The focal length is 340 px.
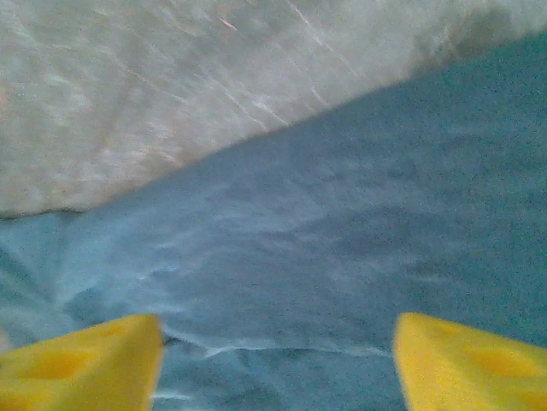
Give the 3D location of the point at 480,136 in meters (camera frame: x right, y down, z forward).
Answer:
(0.070, -0.023, 0.114)

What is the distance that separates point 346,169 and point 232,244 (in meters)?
0.08

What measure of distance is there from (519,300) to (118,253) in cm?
22.7

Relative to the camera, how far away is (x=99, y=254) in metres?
0.24

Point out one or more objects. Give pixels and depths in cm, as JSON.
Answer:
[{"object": "cloth", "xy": [342, 231], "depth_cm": 15.1}]

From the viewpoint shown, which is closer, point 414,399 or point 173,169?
point 414,399

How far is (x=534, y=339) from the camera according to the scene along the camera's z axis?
0.13 meters

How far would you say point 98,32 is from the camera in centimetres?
16.9

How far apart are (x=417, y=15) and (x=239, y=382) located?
0.708 feet

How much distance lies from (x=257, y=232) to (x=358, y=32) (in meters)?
0.10

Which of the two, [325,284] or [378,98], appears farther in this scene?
[325,284]

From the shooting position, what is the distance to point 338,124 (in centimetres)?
13.3

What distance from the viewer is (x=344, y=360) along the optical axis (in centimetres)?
17.6

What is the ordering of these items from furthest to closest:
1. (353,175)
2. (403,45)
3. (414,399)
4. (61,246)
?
(61,246) → (353,175) → (403,45) → (414,399)

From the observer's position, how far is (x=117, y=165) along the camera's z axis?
0.20 metres

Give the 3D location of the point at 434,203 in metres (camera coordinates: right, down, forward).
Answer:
(0.061, 0.000, 0.129)

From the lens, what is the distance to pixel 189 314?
0.22m

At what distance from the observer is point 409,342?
84mm
